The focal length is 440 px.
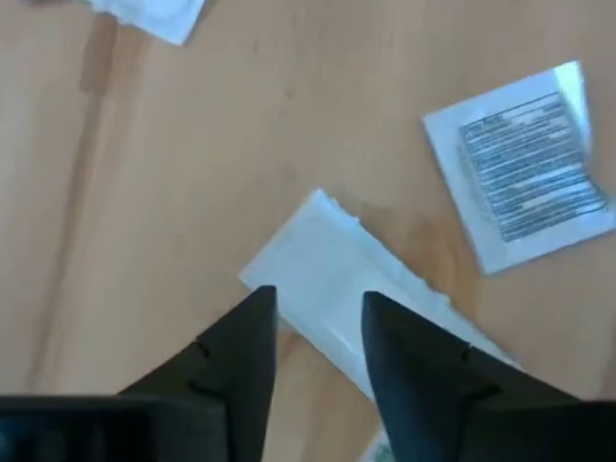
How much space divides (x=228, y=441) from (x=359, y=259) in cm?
8.9

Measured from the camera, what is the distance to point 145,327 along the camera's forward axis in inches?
5.78

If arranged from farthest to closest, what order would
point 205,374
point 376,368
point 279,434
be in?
point 279,434 > point 376,368 > point 205,374

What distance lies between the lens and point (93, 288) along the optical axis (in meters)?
0.15

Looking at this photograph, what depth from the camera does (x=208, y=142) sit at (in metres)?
0.15

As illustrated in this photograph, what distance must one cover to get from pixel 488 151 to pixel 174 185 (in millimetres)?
106

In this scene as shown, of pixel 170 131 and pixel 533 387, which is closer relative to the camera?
pixel 533 387

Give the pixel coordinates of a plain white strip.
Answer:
(359, 289)

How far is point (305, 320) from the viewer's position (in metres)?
0.15

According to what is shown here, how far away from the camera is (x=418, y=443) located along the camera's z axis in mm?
76

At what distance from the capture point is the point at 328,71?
150 millimetres

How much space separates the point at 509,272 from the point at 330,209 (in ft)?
0.20

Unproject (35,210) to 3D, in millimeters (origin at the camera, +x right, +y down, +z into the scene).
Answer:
(-98, -7, 149)

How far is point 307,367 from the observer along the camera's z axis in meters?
0.15

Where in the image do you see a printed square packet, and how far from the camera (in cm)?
[529,162], 14.6 cm

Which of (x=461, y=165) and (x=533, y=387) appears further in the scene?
(x=461, y=165)

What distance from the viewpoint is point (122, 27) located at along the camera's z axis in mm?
151

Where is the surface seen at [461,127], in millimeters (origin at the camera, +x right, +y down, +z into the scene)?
(51, -34, 148)

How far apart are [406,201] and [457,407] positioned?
0.09m
